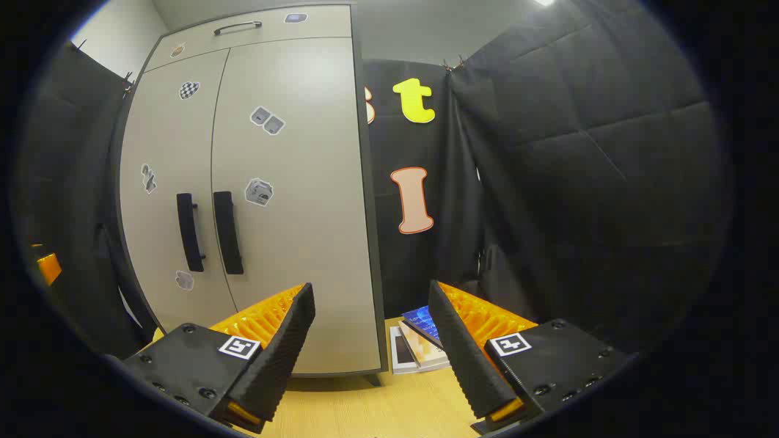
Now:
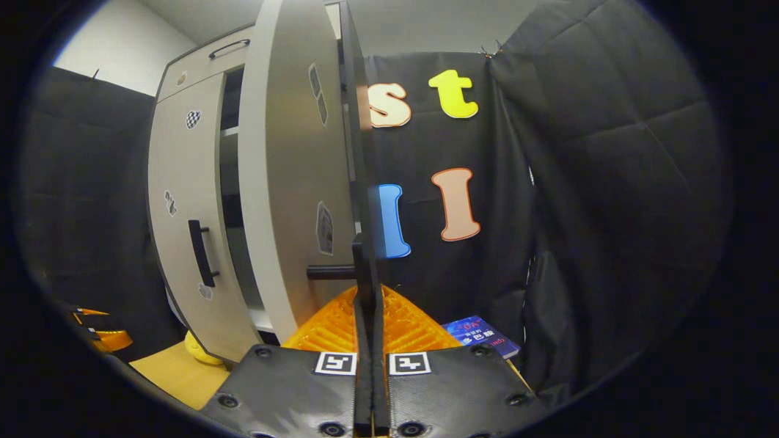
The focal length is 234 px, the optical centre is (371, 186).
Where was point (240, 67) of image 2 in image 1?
[249, 46]
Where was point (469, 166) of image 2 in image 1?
[424, 166]
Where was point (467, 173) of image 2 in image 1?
[422, 172]
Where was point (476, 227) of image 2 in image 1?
[430, 222]
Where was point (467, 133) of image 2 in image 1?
[424, 136]
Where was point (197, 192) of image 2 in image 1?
[187, 165]
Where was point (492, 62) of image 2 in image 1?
[451, 75]
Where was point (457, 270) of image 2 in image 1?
[412, 262]
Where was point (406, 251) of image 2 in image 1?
hidden
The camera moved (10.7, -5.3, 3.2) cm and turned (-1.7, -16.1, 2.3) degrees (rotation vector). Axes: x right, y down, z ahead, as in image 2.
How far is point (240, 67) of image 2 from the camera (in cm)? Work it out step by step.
Match in image 1: (249, 46)
Lens distortion: too large to triangulate
Depth by eye ≈ 35.7 cm
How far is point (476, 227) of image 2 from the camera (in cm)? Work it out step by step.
Match in image 1: (430, 222)
Lens distortion: too large to triangulate
Depth by eye ≈ 87.4 cm
